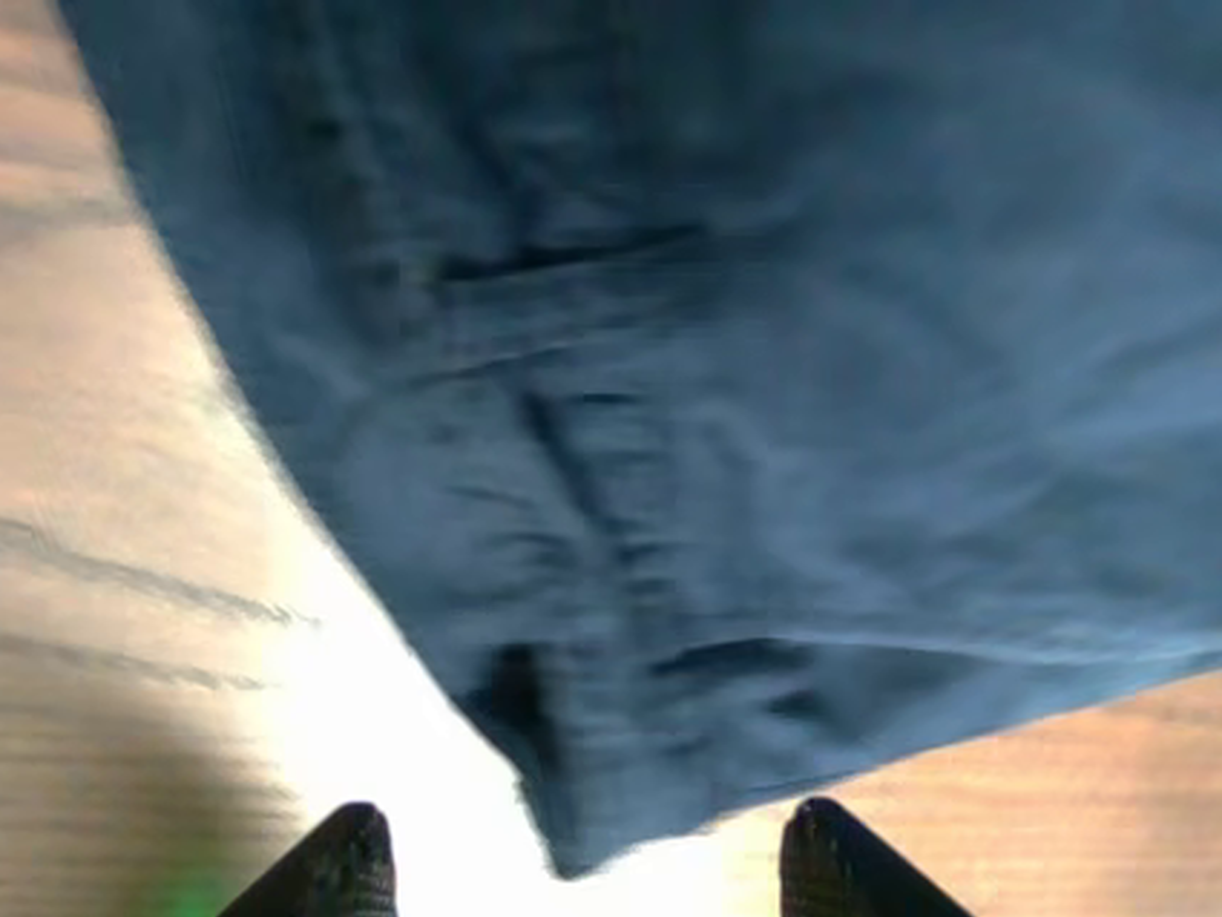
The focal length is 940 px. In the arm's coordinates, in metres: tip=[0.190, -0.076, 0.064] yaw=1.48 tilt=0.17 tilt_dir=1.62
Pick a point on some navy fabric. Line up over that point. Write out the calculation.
Navy fabric: at (866, 357)
Spot straight below the gripper: (514, 532)
Offset right in the picture ~ 0.062 m
Offset up in the picture ~ 0.029 m
Picture right, in the arm's axes = (cos(yaw), sin(yaw)) = (cos(1.48), sin(1.48)) = (0.091, 0.996)
Picture up, in the arm's axes = (-sin(yaw), cos(yaw)) = (-0.996, 0.091)
Move = offset right * picture right + offset up * picture up = 0.062 * (0.091, 0.996) + 0.029 * (-0.996, 0.091) = (-0.023, 0.064) m
Goal = tip + move = (0.190, -0.076) + (-0.023, 0.064) = (0.167, -0.012) m
Length of the move = sqrt((-0.023)**2 + 0.064**2) = 0.068 m
Lined up before moving (within 0.02 m)? 0.068 >= 0.02, so no
